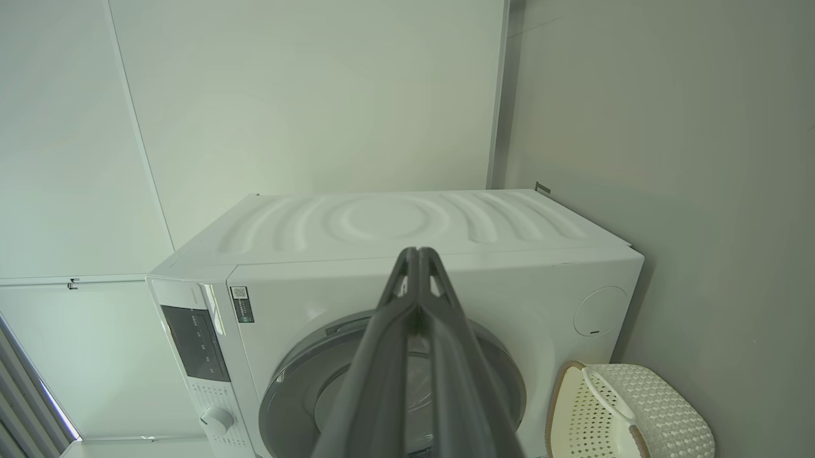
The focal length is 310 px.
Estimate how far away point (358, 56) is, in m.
0.937
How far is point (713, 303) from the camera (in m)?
0.455
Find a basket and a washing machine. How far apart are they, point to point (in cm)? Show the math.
Basket: pixel (621, 417), depth: about 45.3 cm
Washing machine: pixel (267, 288), depth: about 46.7 cm
Gap across the image: about 56.3 cm
Depth gap = 46.7 - 45.3 = 1.4 cm
Distance = sqrt(gap across the image^2 + depth gap^2) = sqrt(56.3^2 + 1.4^2) = 56.3 cm
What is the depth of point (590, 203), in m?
0.731
